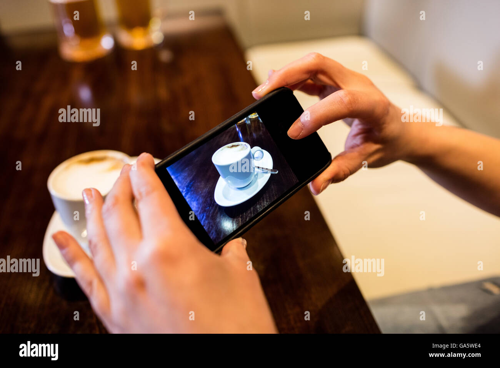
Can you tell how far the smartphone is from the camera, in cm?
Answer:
38.8 centimeters
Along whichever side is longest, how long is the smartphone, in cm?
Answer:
12.6 centimeters
